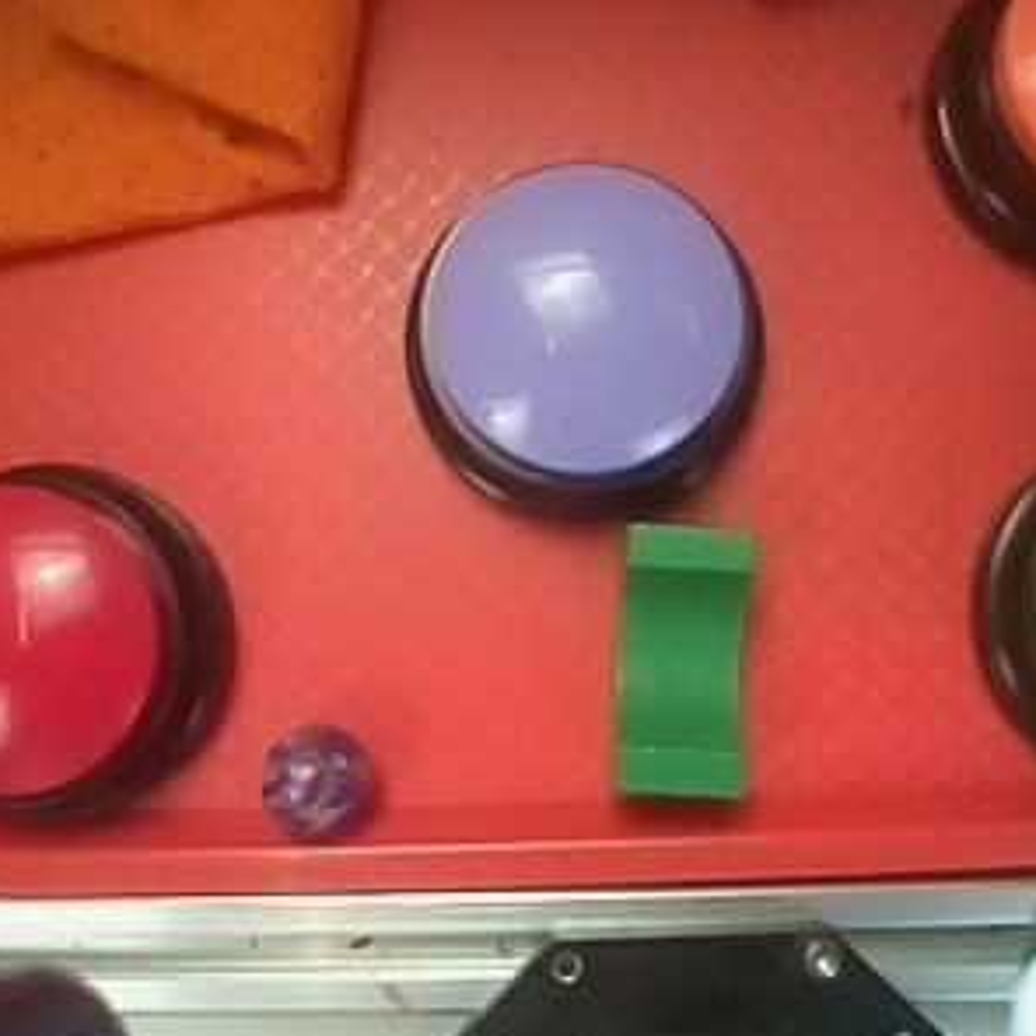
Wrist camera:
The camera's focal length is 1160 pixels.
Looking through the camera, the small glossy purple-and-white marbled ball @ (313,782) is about 26.0 cm away.
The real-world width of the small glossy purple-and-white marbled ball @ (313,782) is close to 2.5 cm.
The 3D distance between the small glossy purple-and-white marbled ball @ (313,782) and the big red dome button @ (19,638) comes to 7.1 cm.
